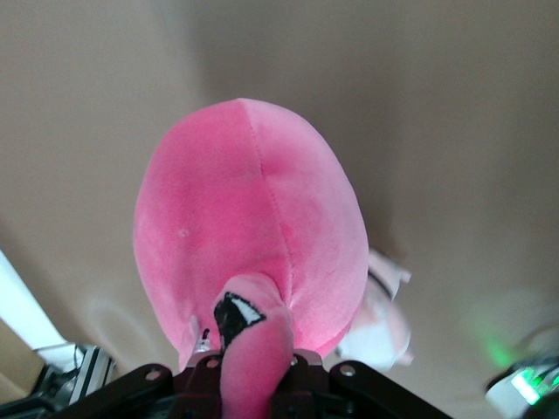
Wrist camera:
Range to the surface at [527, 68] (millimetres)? 444
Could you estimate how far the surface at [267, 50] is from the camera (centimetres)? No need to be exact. 38
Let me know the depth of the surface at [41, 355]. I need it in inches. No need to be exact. 24
